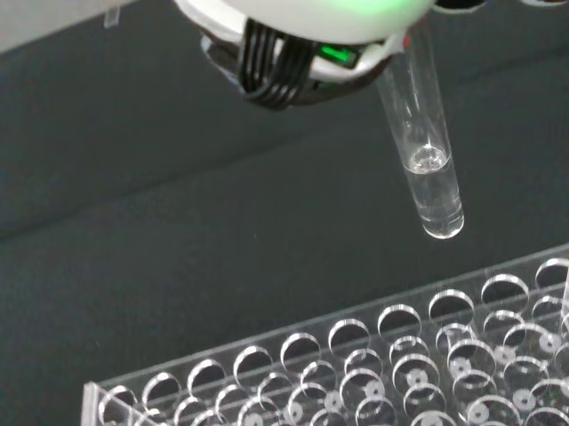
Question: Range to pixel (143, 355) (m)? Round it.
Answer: Pixel (143, 355) sits about 0.37 m away.

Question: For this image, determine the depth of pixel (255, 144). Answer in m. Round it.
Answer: Maybe 0.46 m.

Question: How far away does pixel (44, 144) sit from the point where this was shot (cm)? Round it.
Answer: I'd estimate 55 cm.

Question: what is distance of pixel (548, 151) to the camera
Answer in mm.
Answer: About 365 mm.

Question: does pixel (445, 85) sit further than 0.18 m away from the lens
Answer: Yes

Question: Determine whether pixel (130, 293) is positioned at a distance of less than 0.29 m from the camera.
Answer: No

